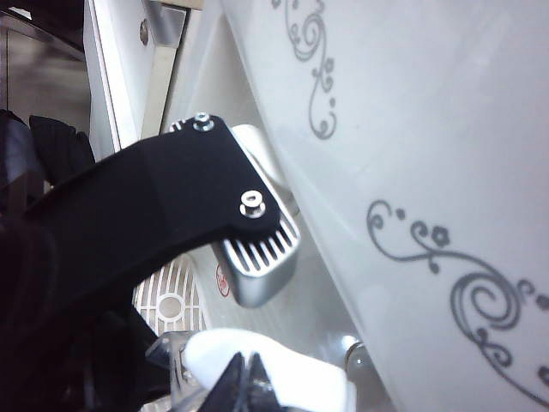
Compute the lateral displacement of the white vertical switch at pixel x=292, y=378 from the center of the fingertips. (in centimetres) right 1.2
